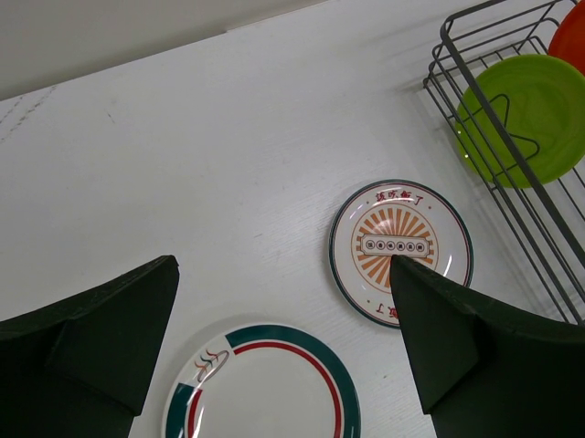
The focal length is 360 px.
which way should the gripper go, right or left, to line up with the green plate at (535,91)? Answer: right
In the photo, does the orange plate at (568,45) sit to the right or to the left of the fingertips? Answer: right
